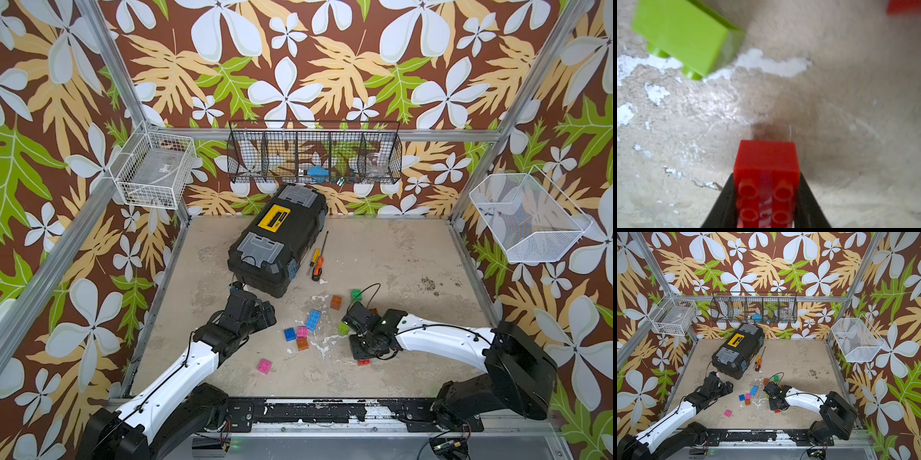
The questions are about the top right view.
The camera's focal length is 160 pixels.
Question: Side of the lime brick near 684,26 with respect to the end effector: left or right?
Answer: Left, that's it.

